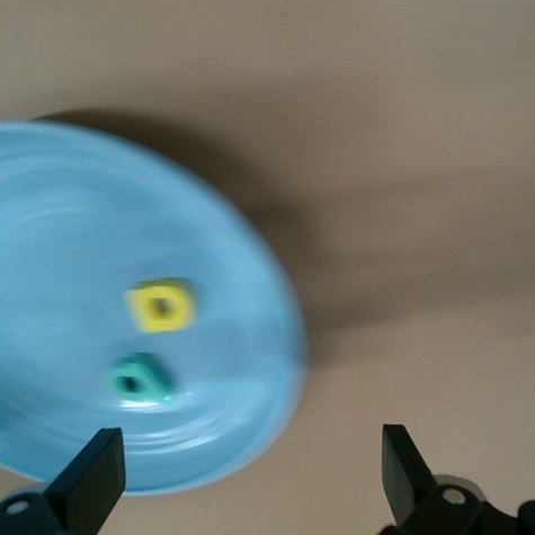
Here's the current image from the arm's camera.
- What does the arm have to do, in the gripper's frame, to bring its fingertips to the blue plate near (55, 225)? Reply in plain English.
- You'd move 8.8 cm left, 7.9 cm up and 3.1 cm forward.
